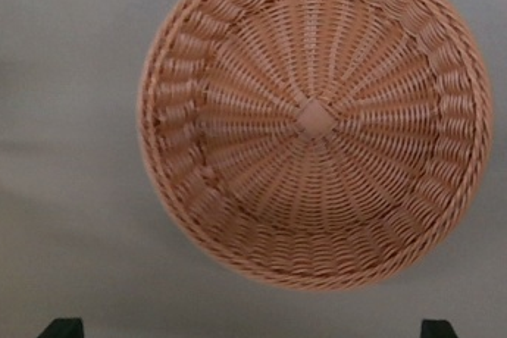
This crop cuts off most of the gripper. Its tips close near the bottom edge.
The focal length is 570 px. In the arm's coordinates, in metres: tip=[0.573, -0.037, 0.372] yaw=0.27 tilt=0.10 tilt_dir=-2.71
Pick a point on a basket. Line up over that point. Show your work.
Basket: pixel (316, 112)
Going straight down, the gripper lands at: (322, 132)
Offset right in the image ≈ -0.004 m
Offset up in the image ≈ 0.018 m
Image right, in the arm's axes = (cos(yaw), sin(yaw)) = (cos(0.27), sin(0.27)) = (0.964, 0.267)
Image up, in the arm's axes = (-sin(yaw), cos(yaw)) = (-0.267, 0.964)
Move = offset right × image right + offset up × image up = -0.004 × (0.964, 0.267) + 0.018 × (-0.267, 0.964) = (-0.009, 0.016) m
New position = tip + move = (0.573, -0.037) + (-0.009, 0.016) = (0.564, -0.021) m
Distance to move = √((-0.009)² + 0.016²) = 0.018 m
Lined up before moving (within 0.02 m)? 0.018 < 0.02, so yes
